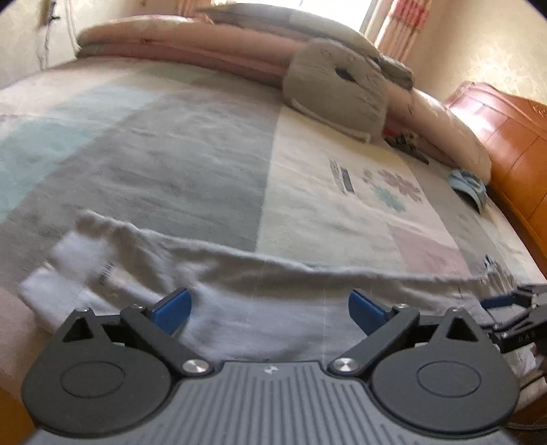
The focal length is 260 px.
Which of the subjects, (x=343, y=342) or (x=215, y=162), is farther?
(x=215, y=162)

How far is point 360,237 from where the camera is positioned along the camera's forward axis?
271mm

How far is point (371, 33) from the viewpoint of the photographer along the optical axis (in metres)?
1.763

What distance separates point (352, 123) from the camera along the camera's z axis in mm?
574

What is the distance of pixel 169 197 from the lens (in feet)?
0.726

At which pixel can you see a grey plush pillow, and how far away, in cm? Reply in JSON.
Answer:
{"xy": [338, 92], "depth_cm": 57.0}

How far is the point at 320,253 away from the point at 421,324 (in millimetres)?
153

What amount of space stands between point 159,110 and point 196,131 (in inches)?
3.99

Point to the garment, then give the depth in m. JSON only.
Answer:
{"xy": [273, 308], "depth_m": 0.169}

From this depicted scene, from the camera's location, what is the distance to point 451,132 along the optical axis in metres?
0.772

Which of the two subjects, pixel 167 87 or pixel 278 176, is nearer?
pixel 278 176

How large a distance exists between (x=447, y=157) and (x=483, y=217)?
37.1 cm

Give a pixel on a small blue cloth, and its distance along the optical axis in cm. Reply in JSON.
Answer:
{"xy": [468, 185], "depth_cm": 61.7}

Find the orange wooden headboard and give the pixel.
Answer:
(512, 143)

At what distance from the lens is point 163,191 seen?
8.88 inches

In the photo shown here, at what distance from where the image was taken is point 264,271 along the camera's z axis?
0.607ft

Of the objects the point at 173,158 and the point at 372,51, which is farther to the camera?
the point at 372,51

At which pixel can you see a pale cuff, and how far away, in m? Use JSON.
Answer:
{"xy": [78, 260], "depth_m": 0.131}

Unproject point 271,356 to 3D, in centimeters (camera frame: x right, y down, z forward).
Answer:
(0.1, 7.7, 14.3)

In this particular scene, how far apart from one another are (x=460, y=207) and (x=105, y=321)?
0.716m

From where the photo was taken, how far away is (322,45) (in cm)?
59.6

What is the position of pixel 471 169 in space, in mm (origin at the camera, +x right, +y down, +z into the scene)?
(866, -262, 823)
